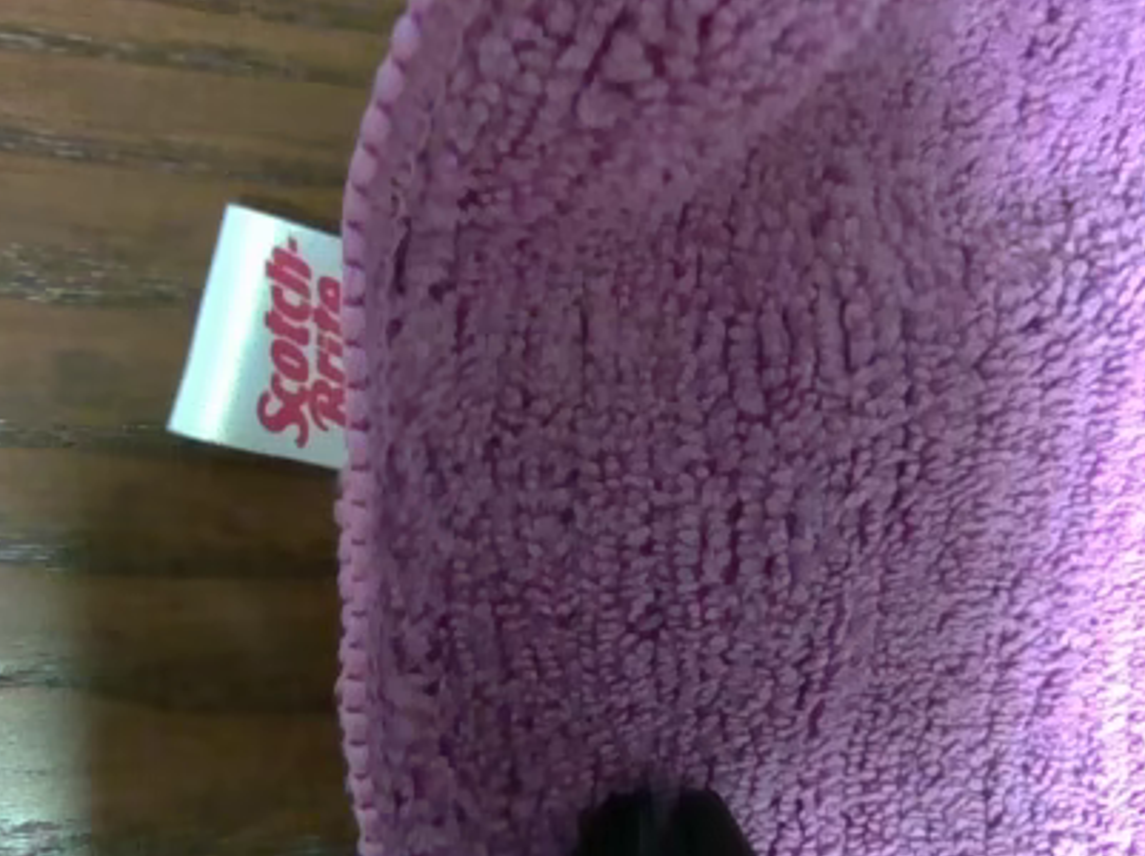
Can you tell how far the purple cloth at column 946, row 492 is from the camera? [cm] It's roughly 10.0 cm from the lens.
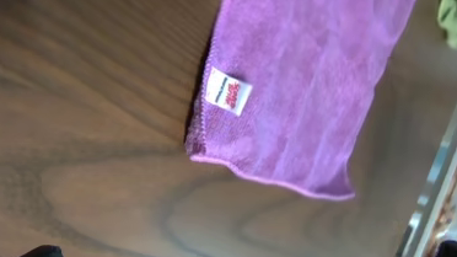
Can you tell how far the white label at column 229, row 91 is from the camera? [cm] It's roughly 25.8 cm from the lens.
